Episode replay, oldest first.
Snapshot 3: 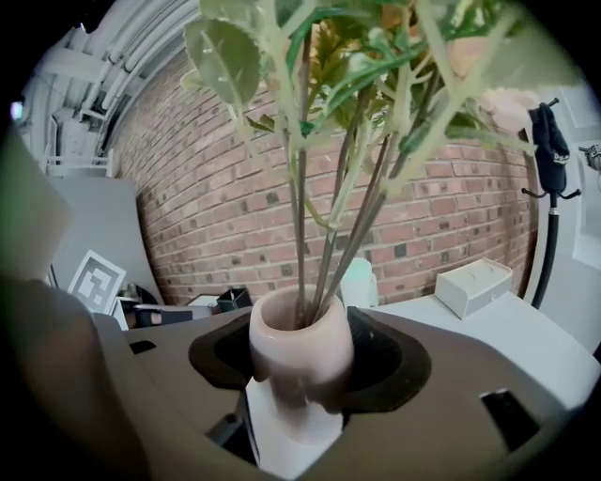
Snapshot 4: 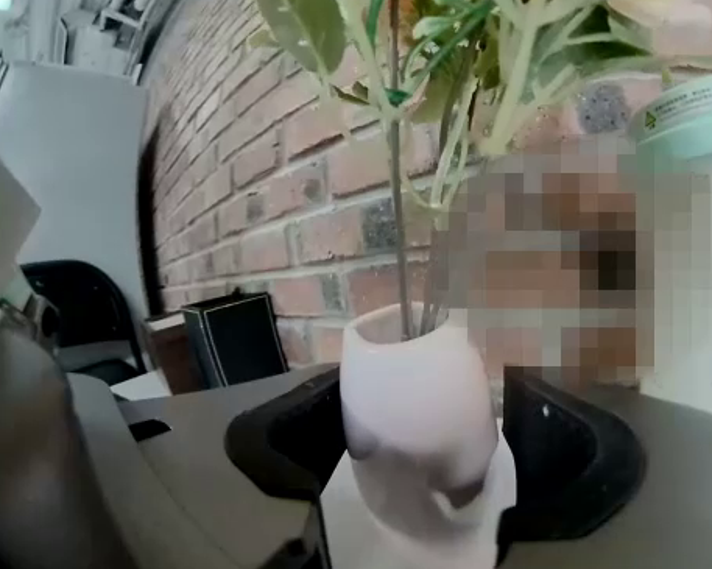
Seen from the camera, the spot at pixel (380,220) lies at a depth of 19.5 centimetres.
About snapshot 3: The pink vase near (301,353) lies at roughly 6.3 centimetres from the camera.
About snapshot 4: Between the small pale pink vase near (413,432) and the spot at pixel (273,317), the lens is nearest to the small pale pink vase near (413,432).
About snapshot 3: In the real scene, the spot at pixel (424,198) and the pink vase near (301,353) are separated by 50.1 centimetres, point to point.
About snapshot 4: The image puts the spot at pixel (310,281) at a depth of 26.0 centimetres.
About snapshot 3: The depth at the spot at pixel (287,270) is 45.8 centimetres.
